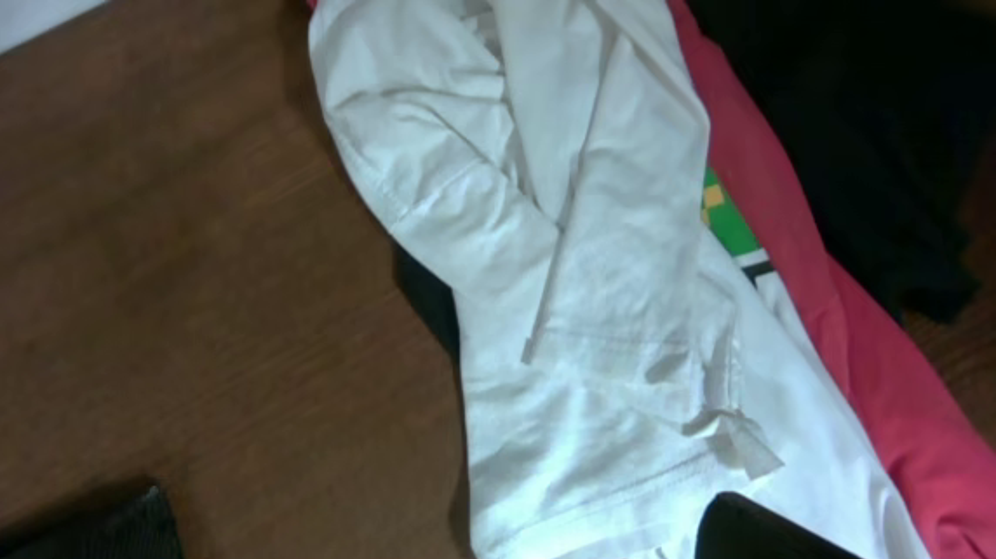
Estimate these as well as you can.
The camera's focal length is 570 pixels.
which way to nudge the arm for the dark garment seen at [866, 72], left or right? It's right for the dark garment seen at [866, 72].
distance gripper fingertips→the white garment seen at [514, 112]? roughly 220 millimetres
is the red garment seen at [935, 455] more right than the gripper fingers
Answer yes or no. Yes
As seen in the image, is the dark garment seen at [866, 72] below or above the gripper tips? In the image, the dark garment seen at [866, 72] is above the gripper tips.
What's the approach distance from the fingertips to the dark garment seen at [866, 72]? Approximately 260 millimetres.
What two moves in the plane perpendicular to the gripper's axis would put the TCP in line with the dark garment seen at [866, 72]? The gripper should go 233 millimetres right and 63 millimetres up.
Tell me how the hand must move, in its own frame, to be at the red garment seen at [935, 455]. The hand-frame displacement from the fingertips to the red garment seen at [935, 455] is 236 millimetres right, 100 millimetres down and 142 millimetres forward.
